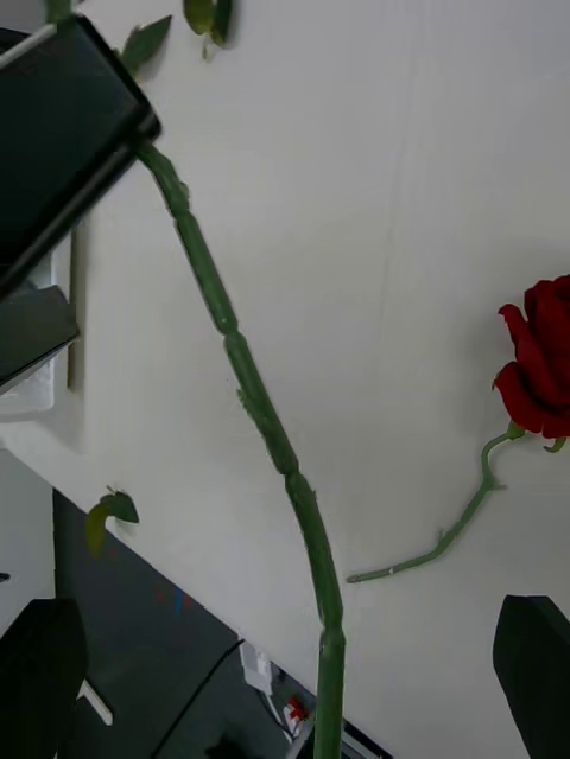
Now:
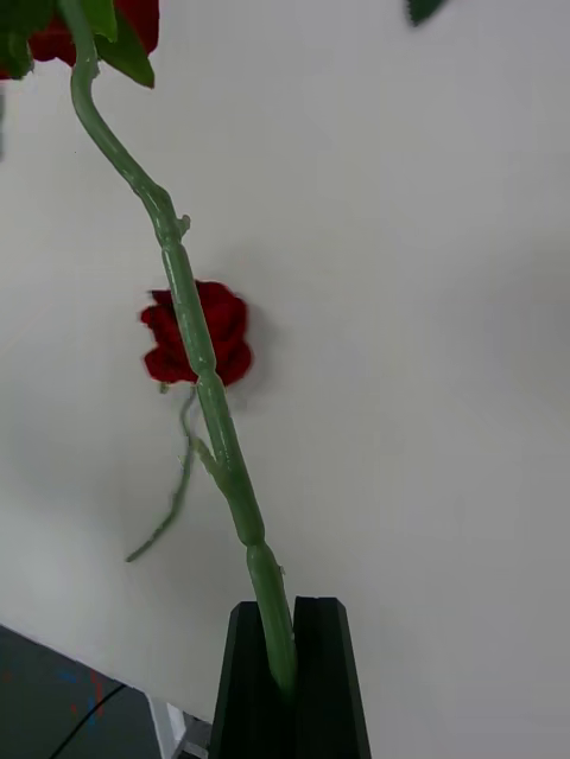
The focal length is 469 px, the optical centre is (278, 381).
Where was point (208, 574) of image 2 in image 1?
[474, 639]
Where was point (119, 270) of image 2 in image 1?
[411, 227]
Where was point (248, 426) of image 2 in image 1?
out of view
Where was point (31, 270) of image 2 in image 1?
[261, 202]
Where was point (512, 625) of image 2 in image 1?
out of view
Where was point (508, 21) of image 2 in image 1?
out of view
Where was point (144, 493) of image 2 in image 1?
[392, 517]
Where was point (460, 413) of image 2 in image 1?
out of view
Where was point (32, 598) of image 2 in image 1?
[206, 567]
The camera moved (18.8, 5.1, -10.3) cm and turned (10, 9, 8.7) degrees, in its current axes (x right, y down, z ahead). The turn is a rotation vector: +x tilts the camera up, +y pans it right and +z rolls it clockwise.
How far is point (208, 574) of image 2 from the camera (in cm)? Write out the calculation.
Match in image 1: (474, 639)
Lens distortion: small
With the camera's turn undone = (474, 639) rotated by (-10, -9, -8.7) degrees = (453, 707)
Shift in x = 453 - 208 = 245 px
Pixels from centre = 453 - 278 = 175 px
Depth = (focal length * move right - pixels from centre * move ahead) / shift = (469 * 18.8 - 175 * (-10.3)) / 245 = (8817.2 - (-1802.5)) / 245 = 10619.7 / 245 = 43.3 cm
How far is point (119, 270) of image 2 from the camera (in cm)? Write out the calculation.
Match in image 1: (411, 227)
Lens distortion: small
With the camera's turn undone = (411, 227) rotated by (-10, -9, -8.7) degrees = (314, 305)
Shift in x = 314 - 119 = 195 px
Pixels from centre = 314 - 278 = 36 px
Depth = (focal length * move right - pixels from centre * move ahead) / shift = (469 * 18.8 - 36 * (-10.3)) / 195 = (8817.2 - (-370.8)) / 195 = 9188 / 195 = 47.1 cm
